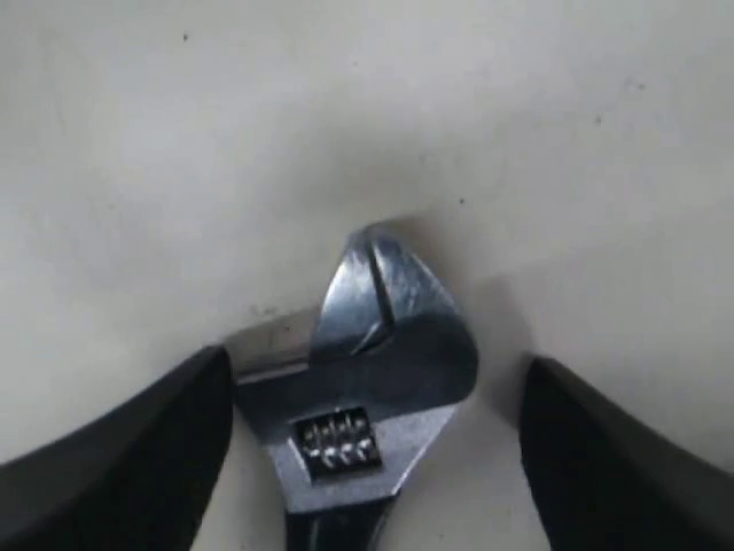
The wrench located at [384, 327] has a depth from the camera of 10.9 cm.
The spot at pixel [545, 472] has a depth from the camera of 9.4 cm.
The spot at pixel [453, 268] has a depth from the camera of 11.4 cm.
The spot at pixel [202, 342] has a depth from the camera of 12.0 cm.
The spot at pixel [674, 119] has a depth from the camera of 10.6 cm.
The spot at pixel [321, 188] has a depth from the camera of 11.2 cm.
